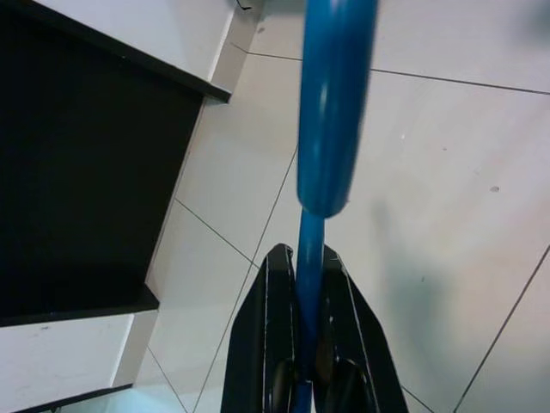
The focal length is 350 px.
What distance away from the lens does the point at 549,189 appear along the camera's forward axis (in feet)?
1.797

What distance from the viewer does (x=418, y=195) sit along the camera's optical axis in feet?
2.247

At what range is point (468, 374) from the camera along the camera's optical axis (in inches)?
23.46

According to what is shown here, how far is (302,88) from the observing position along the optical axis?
6.6 centimetres

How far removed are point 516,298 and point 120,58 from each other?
3.447 ft

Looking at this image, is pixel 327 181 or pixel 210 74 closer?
pixel 327 181

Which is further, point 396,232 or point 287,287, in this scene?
point 396,232

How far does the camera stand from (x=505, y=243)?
0.581 m

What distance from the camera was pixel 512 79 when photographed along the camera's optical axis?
1.971 ft

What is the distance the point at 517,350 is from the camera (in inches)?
21.71

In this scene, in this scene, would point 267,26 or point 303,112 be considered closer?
point 303,112

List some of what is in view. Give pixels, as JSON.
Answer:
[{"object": "bare blue hanger", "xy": [331, 113]}]

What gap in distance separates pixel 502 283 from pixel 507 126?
0.877ft

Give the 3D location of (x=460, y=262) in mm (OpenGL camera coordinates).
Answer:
(333, -102, -623)

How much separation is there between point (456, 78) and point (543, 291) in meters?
0.404

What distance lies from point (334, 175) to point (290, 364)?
0.037m

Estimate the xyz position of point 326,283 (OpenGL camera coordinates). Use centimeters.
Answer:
(1.2, -1.8, -8.3)

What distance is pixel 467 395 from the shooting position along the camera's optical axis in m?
0.593
